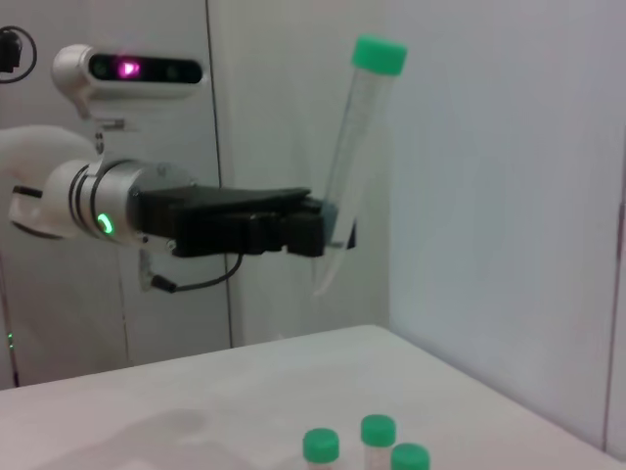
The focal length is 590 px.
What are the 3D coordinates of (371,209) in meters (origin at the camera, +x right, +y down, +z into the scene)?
(0.105, -0.056, 1.200)

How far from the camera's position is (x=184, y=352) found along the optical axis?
2.176 metres

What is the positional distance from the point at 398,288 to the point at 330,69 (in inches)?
24.46

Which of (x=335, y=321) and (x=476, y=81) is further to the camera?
(x=335, y=321)

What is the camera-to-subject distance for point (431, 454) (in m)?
0.561

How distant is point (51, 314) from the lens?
196.2 cm

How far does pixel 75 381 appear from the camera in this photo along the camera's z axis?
0.732 metres

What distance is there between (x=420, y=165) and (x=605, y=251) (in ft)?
1.009

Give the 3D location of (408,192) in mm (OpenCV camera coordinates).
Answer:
(126, -63, 838)

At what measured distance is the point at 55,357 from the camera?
6.519ft

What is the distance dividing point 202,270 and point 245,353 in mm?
1390

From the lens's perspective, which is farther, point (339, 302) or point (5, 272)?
point (5, 272)

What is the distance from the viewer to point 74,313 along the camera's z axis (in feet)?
6.559

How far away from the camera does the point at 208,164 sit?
2.091 m

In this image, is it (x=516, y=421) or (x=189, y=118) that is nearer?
(x=516, y=421)

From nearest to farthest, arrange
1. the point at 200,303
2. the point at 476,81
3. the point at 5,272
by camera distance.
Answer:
the point at 476,81, the point at 5,272, the point at 200,303

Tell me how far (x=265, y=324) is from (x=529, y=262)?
1308mm

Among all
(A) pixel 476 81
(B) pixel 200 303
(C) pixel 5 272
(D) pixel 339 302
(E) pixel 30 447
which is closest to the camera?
(E) pixel 30 447

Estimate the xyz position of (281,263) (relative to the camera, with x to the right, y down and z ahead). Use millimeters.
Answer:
(-110, 77, 1684)

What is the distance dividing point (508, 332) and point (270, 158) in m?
1.105

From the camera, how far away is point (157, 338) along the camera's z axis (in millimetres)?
2133

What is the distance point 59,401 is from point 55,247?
1391mm

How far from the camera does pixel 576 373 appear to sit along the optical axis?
593 millimetres
